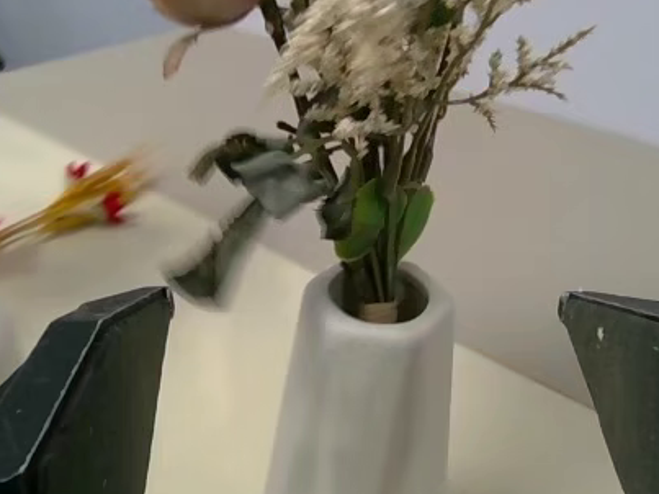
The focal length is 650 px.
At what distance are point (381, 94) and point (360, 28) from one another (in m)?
0.030

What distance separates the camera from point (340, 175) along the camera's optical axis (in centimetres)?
16.5

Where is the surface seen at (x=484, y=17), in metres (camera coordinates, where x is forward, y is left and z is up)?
(0.144, -0.035, 0.052)

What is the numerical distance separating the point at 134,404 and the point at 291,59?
0.077m

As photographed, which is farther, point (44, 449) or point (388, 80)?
point (388, 80)

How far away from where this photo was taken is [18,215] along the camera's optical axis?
47.6 cm

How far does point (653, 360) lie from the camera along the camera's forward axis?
80mm

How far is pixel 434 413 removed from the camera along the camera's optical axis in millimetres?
199

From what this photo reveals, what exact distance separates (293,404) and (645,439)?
132 millimetres

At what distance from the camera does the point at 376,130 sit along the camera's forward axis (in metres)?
0.152

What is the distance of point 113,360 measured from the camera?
2.92 inches

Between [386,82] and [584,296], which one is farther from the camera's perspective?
[386,82]

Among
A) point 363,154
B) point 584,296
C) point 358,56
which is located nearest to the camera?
point 584,296

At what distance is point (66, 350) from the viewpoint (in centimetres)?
7.0

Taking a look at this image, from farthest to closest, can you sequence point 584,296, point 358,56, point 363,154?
point 363,154
point 358,56
point 584,296

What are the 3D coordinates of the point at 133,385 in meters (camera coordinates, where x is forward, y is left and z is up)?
(0.082, 0.025, -0.018)

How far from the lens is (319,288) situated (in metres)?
0.193

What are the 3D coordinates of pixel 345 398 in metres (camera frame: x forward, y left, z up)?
(0.185, -0.005, -0.043)

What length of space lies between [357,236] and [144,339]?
0.090m

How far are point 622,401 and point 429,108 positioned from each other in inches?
3.65

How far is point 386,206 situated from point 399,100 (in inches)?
1.26

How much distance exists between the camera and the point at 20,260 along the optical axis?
42.9cm

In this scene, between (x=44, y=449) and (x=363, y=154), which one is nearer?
(x=44, y=449)
